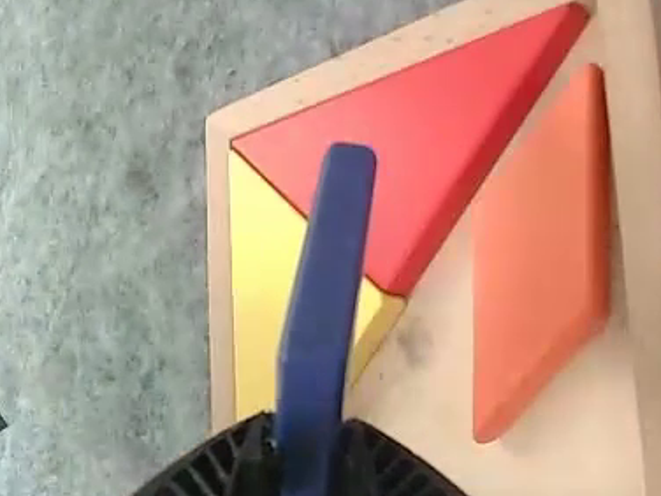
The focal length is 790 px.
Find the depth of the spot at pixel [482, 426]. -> 15.3 centimetres.
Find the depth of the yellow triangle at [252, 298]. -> 20.2 centimetres.
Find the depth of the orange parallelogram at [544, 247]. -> 15.1 centimetres.
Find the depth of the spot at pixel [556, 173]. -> 15.1 centimetres.
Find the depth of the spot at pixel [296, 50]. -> 21.9 centimetres.
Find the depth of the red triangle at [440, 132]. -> 17.0 centimetres.
